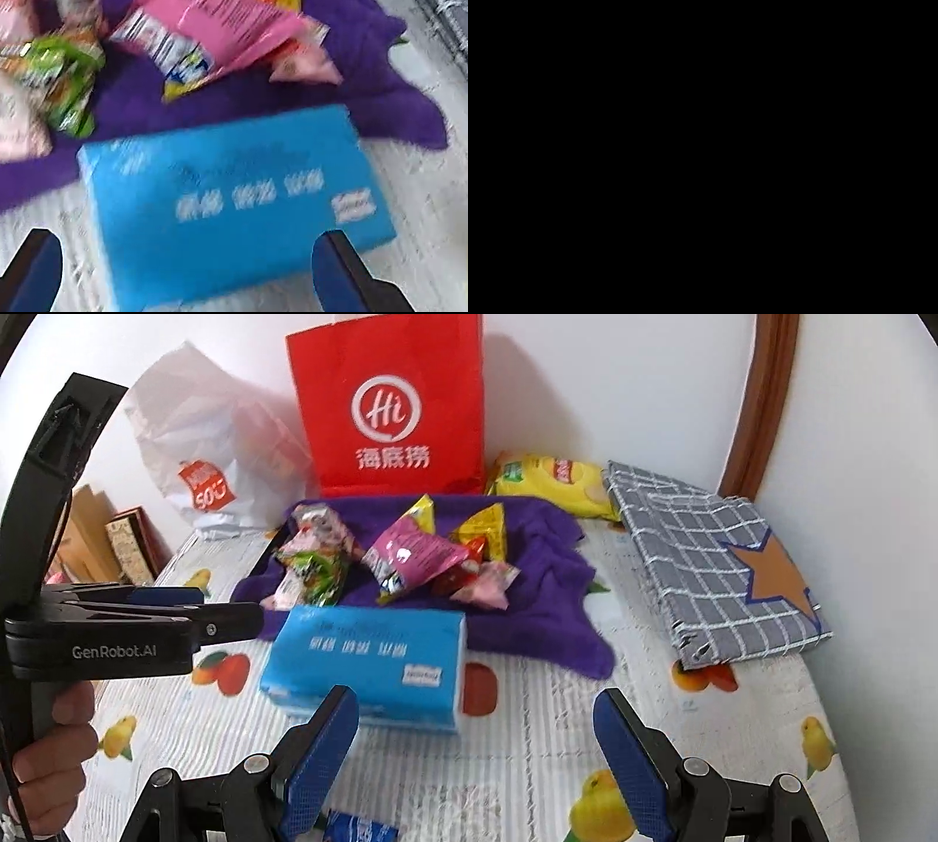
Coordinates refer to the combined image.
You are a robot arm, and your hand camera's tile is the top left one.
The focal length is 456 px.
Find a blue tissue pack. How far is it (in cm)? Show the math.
Position in the image: (232, 206)
Opposite edges: (220, 125), (257, 285)
Size in pixels = √((257 - 220)² + (285 - 125)²) = 164 px
Physical size ≈ 8.2 cm
Depth = focal length × physical size / size in pixels = 456 × 8.2 / 164 = 22.8 cm
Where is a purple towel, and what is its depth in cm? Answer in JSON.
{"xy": [351, 22], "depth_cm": 33.6}
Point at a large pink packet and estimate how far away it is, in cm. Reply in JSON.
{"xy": [218, 22], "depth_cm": 27.0}
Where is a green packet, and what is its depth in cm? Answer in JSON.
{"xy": [55, 73], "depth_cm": 24.1}
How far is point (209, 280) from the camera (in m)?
0.194
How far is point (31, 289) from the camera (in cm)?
9.3
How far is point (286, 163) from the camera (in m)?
0.227
